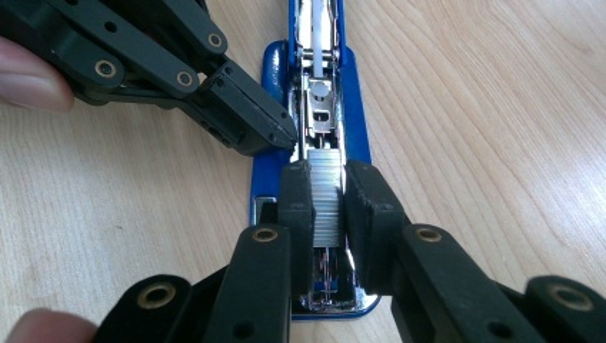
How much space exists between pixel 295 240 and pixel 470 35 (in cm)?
18.9

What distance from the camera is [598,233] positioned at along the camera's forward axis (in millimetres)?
159

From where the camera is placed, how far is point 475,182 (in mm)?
160

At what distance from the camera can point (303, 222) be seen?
7.1cm

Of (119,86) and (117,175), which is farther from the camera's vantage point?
(117,175)

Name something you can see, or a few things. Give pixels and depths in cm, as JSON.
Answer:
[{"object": "opened stapler", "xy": [315, 143], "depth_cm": 11.0}]

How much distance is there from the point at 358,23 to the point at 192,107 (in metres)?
0.124

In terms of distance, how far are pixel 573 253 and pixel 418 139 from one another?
95mm

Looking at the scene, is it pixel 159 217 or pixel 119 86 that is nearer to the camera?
pixel 119 86

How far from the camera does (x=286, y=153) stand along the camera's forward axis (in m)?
0.138

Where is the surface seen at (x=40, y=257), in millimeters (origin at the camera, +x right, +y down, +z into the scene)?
(-109, 36, 128)

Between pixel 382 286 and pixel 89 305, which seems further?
pixel 89 305

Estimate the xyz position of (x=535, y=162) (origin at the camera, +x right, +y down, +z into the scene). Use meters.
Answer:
(0.127, -0.005, 0.168)

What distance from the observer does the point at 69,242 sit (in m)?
0.131

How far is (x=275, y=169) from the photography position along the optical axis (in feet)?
0.453

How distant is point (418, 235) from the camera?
68 millimetres

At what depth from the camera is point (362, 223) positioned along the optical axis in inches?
2.96

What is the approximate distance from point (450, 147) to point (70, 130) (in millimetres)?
190
